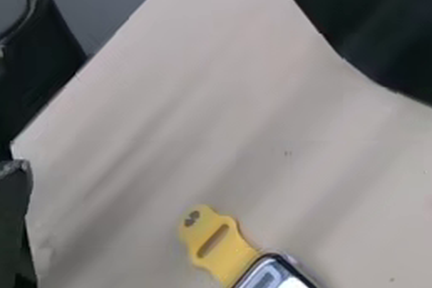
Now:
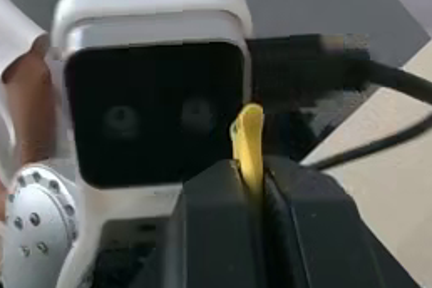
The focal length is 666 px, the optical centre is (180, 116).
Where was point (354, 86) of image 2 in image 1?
moved
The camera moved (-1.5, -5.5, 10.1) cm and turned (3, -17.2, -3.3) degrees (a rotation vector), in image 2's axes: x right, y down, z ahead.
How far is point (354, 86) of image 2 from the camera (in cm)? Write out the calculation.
Same point in image 1: it moved, so can't triangulate
Depth by eye ≈ 16.9 cm
